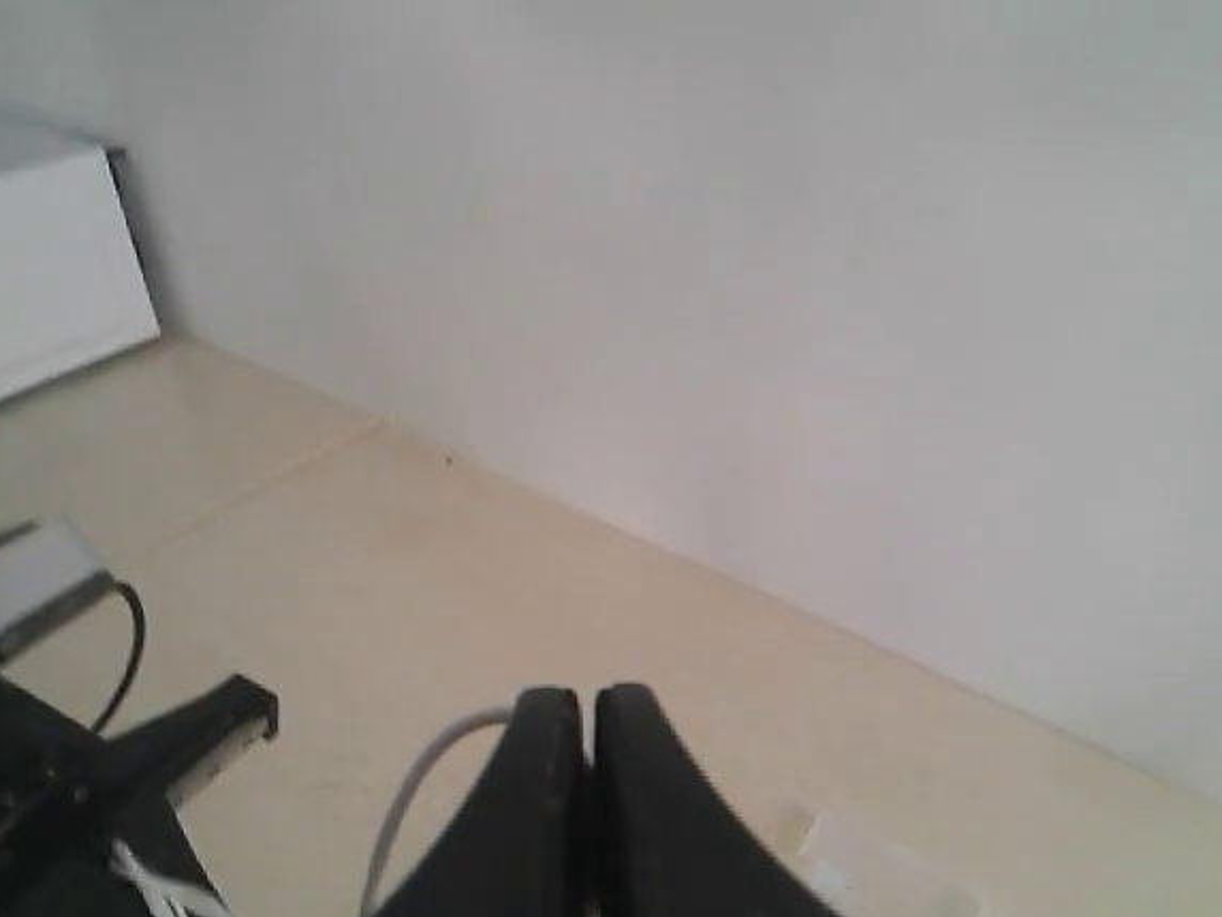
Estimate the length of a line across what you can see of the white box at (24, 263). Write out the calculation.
Real size: about 35.0 cm
Opposite edges: (24, 122), (24, 390)
Apparent size = 390 - 122 = 268 px
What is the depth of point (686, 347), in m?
0.809
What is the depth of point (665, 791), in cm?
9.1
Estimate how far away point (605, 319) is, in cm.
85.4
